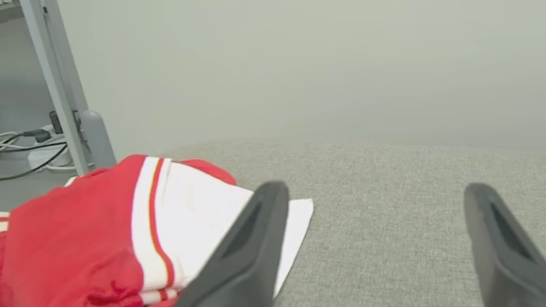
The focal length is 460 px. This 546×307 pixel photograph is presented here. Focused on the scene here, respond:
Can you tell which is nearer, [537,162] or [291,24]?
[537,162]

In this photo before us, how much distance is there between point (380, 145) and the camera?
0.427 meters

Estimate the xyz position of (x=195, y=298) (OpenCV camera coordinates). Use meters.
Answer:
(-0.012, 0.024, 0.079)

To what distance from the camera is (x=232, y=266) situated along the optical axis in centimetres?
8.3

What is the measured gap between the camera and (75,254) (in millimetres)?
254

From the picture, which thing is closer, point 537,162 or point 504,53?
point 537,162

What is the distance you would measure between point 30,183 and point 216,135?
2.092 ft

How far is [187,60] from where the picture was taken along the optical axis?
0.842 metres

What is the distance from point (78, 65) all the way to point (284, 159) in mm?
637

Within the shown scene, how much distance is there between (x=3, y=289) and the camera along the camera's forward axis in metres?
0.283

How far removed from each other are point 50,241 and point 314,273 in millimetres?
141

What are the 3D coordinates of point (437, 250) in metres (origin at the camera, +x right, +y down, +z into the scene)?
(0.104, 0.063, 0.282)

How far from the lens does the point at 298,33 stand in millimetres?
739

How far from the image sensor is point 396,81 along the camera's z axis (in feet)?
2.328

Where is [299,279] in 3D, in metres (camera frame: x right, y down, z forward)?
(0.016, 0.077, 0.284)

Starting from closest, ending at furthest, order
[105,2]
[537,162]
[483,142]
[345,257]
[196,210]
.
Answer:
[345,257], [196,210], [537,162], [483,142], [105,2]

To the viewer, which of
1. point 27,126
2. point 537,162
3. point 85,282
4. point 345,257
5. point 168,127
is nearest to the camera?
point 85,282

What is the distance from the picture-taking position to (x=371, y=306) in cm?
25.2

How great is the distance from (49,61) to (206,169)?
2.403 feet

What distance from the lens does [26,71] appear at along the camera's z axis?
2.105 m

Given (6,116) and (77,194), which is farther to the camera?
(6,116)

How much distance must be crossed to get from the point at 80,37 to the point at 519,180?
2.617ft

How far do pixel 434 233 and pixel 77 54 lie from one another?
803 millimetres
